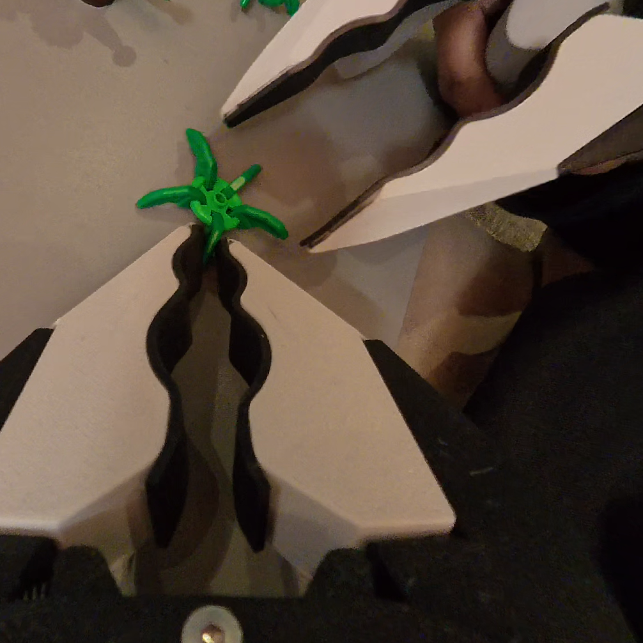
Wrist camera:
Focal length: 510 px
What's the straight distance from the point at x=391, y=200 over to the point at x=205, y=23, in millimeters? Digits only.
96

How far into the scene is the point at x=268, y=301, counting from the camera, in millimeters? Digits only.
105

Can you estimate how far the point at x=527, y=516 is from the point at x=268, y=301, in millimeters? Digits only.
56

